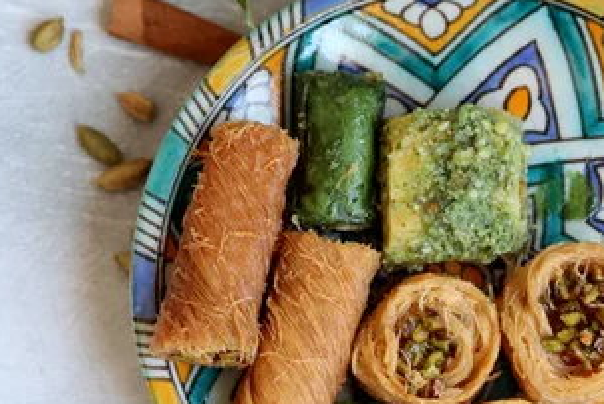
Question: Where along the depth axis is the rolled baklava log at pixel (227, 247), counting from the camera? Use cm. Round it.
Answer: 53 centimeters

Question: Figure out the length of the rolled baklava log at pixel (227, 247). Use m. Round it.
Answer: 0.07 meters

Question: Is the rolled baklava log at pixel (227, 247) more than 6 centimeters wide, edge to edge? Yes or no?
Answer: no

